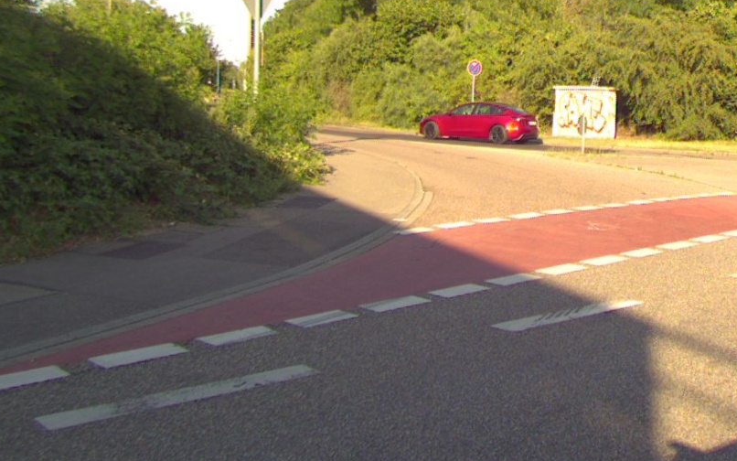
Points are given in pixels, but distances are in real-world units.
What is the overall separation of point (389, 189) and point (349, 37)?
32837mm

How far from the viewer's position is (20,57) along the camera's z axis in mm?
10492

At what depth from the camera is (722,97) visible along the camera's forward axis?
34342 mm

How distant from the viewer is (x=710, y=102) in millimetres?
34764

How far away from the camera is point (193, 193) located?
11816 mm

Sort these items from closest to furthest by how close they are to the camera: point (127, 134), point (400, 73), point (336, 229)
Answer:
point (336, 229) < point (127, 134) < point (400, 73)

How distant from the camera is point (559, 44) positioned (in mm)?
37954

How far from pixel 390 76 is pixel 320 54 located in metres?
5.84

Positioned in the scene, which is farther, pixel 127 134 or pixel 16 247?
pixel 127 134

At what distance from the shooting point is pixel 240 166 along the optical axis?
13344mm

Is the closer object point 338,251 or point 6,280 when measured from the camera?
point 6,280

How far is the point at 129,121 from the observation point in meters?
11.7

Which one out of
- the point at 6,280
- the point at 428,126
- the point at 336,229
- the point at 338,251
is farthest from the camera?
the point at 428,126

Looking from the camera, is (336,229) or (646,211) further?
(646,211)

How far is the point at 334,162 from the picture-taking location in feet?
59.5

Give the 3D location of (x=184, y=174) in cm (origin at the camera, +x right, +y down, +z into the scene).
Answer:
(-214, -66, 1122)

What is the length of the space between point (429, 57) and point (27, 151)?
33.9 m

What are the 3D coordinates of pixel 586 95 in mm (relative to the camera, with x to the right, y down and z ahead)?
(8908, -5236, 36025)

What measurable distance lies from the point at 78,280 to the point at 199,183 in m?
4.82

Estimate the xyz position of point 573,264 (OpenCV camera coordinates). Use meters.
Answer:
(1.99, 0.33, 8.68)

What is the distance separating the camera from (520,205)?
1307cm

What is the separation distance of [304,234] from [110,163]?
2347mm

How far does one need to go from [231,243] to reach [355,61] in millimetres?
36895
